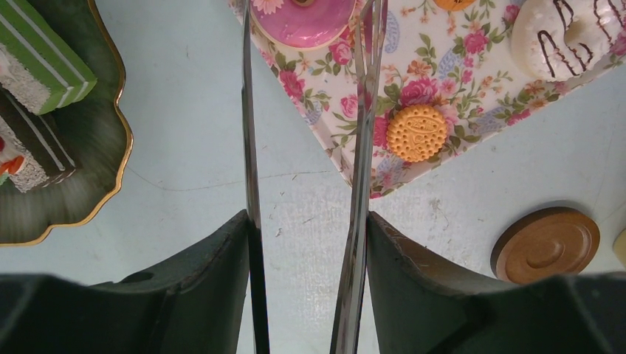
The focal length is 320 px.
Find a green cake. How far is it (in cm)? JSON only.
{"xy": [46, 77], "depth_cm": 18.1}
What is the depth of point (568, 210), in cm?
31.2
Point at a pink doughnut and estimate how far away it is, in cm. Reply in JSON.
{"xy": [300, 23], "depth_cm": 19.5}
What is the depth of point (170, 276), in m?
0.073
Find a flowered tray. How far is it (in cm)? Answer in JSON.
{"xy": [450, 70], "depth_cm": 24.4}
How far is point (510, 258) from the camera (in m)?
0.333
